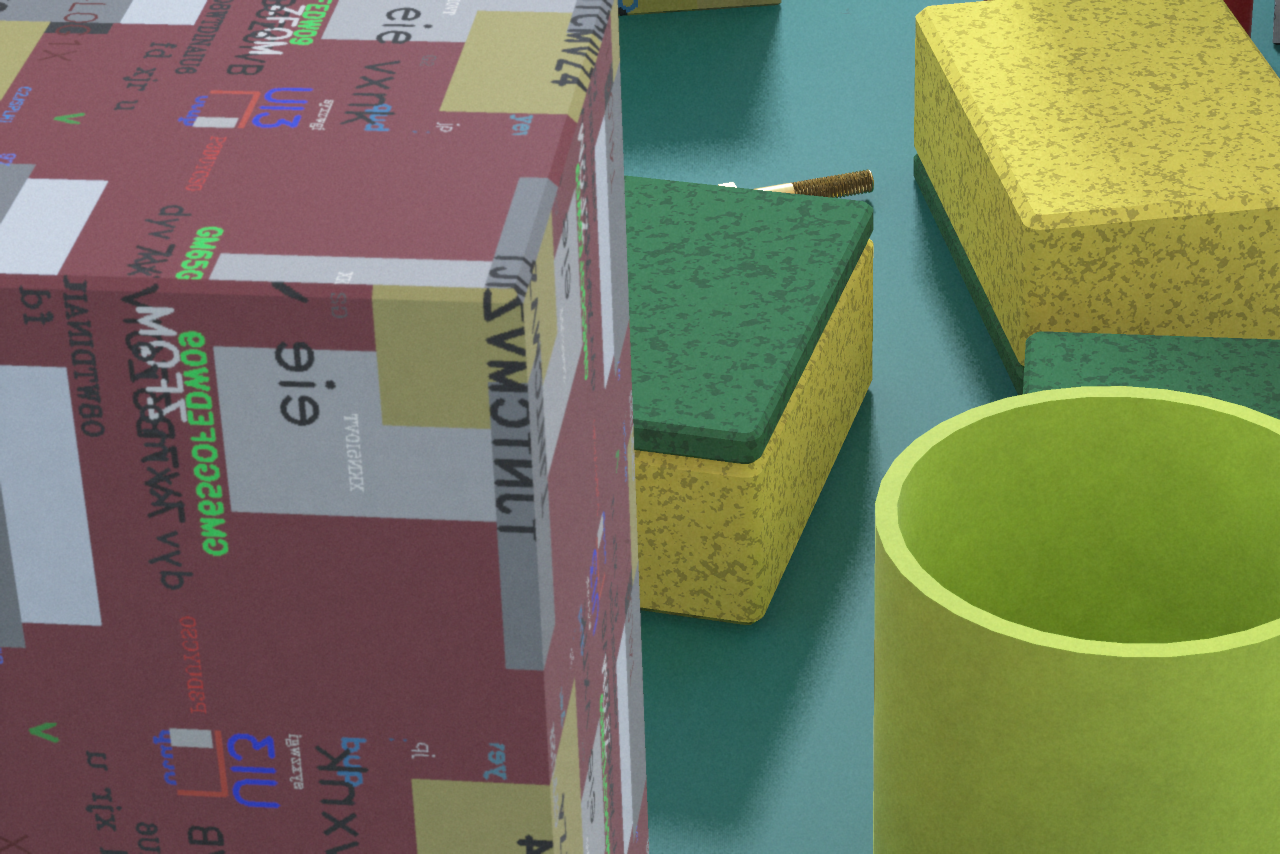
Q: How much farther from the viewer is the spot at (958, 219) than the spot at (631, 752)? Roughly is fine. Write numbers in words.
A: thirty-four centimetres
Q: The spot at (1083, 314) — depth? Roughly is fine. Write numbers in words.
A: sixty-two centimetres
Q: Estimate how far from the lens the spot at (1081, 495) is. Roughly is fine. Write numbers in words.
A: forty-nine centimetres
